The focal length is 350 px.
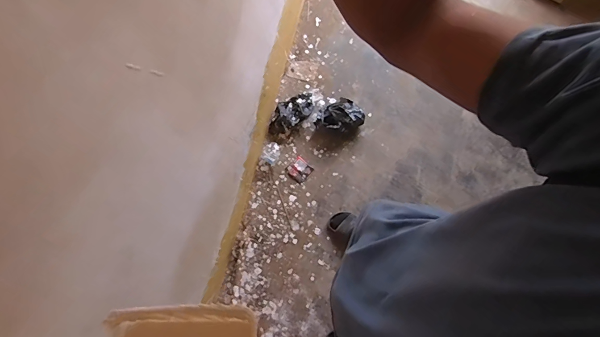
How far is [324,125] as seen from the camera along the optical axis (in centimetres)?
146.3

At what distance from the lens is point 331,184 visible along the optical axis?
1.440 metres

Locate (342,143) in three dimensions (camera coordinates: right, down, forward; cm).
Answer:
(18.0, -10.7, 147.7)

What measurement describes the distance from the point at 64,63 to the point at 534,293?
0.464 m

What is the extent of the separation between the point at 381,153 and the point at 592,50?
125.6 cm

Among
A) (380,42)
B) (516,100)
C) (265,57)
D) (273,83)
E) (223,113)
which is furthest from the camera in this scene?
(273,83)

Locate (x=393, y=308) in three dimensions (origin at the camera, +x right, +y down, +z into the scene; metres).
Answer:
(0.108, 0.162, 0.401)

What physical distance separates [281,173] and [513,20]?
4.190 feet

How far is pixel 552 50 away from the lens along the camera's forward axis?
0.800 feet

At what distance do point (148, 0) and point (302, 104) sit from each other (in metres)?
1.003

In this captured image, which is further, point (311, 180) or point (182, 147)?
point (311, 180)

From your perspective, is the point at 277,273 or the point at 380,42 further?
the point at 277,273

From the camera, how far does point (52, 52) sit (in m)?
0.347

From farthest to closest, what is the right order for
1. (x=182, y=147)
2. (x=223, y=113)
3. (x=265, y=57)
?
1. (x=265, y=57)
2. (x=223, y=113)
3. (x=182, y=147)

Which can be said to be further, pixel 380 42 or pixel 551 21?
pixel 551 21

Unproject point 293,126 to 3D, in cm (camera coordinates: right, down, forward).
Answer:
(-2.6, -17.9, 148.7)

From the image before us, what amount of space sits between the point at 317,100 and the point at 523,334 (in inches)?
52.20

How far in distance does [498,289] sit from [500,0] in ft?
5.670

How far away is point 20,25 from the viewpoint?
0.315m

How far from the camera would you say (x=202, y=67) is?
683 mm

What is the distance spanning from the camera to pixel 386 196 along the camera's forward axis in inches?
56.59

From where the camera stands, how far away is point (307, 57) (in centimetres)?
154.1

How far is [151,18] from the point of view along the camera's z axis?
49.2 cm
